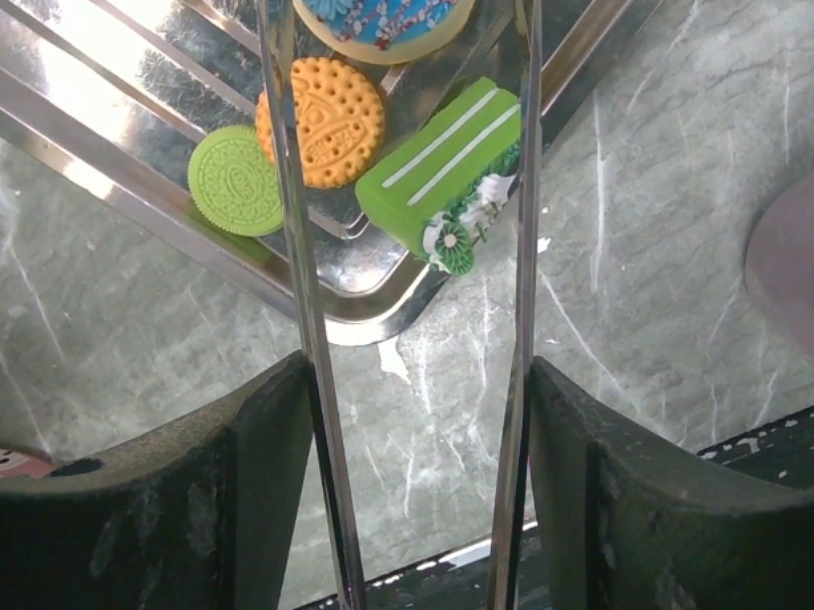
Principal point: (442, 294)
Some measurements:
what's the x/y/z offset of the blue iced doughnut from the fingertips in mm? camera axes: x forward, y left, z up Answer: (39, 12, 109)
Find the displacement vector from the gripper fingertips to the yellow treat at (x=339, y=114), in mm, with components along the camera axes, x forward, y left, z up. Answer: (68, 33, 86)
